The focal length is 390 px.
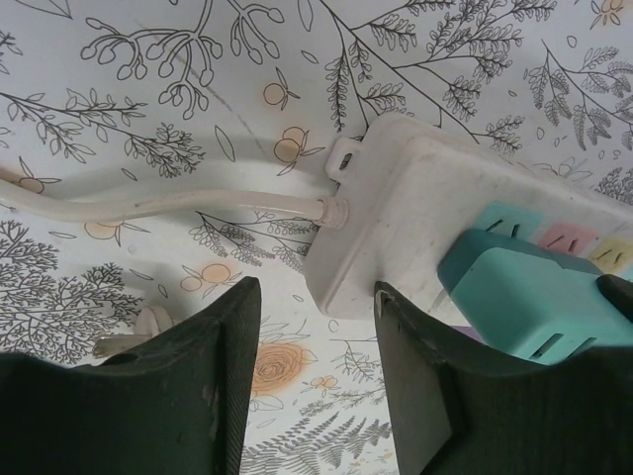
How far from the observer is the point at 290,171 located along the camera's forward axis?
14.4 centimetres

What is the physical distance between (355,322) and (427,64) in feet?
0.433

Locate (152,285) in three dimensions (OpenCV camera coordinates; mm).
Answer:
(-64, 19, 155)

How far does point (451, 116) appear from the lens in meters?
0.150

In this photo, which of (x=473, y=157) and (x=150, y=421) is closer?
(x=150, y=421)

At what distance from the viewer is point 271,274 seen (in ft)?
0.563

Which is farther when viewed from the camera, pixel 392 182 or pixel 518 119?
pixel 518 119

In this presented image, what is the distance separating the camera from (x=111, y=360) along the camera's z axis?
7.1cm

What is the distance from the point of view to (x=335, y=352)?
0.223m

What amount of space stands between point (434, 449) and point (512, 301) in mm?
69

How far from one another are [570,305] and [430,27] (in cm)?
10.0

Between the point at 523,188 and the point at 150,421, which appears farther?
the point at 523,188

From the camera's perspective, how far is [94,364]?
0.572 ft

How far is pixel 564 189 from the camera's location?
0.152m

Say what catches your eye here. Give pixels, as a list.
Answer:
- cord (198, 203)

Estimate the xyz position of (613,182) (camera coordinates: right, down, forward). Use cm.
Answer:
(16.3, -3.0, 20.7)

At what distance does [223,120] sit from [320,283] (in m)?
0.070

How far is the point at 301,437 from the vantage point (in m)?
0.272
